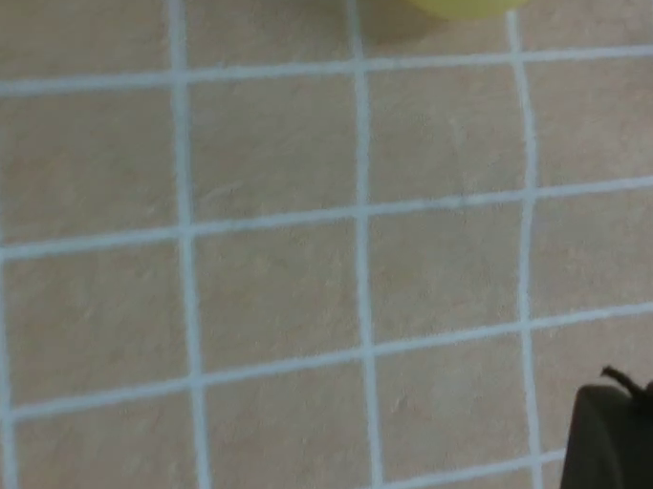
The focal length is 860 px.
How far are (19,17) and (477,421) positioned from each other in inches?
6.50

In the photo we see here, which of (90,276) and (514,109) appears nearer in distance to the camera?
(90,276)

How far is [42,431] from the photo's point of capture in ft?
0.719

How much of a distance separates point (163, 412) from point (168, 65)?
91 mm

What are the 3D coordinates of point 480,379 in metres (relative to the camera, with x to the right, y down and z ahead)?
(0.044, 0.039, 0.250)

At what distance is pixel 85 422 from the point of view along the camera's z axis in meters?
0.222

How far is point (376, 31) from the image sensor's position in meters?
0.237

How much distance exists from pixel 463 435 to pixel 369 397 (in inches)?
1.19

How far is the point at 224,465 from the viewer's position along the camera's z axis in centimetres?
23.2

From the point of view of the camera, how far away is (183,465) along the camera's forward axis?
22.9cm

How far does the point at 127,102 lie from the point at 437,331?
10.6 centimetres

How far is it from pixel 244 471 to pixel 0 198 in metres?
0.096

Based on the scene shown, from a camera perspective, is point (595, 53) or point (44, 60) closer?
point (44, 60)

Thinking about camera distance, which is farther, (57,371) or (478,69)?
(478,69)

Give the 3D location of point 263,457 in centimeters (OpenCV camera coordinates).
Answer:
(-1.7, 5.8, 23.5)

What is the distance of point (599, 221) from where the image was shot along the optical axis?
255 mm

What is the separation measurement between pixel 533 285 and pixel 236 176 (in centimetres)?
9.2

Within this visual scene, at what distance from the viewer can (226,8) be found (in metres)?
0.226

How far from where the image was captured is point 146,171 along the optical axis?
0.222 metres

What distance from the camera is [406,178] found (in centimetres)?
24.0

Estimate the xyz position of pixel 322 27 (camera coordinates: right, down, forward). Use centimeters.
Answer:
(-0.1, -5.9, 23.3)
